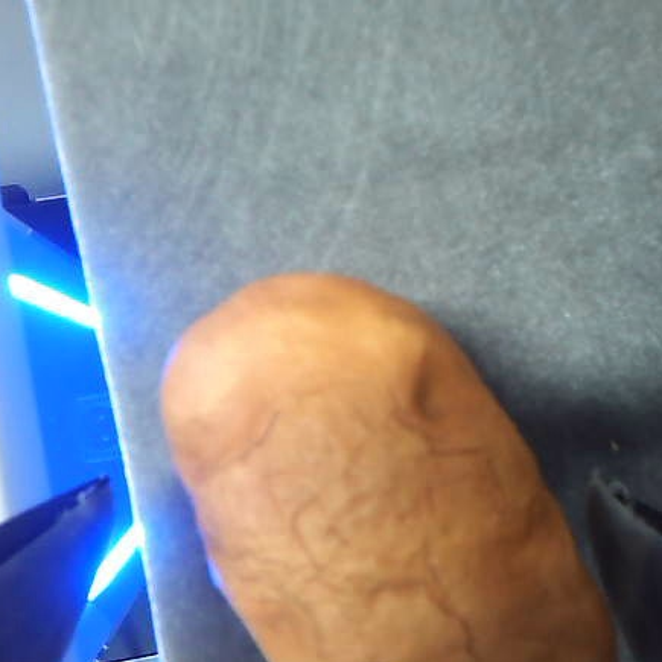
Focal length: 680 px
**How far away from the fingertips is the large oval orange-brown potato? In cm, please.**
3.7

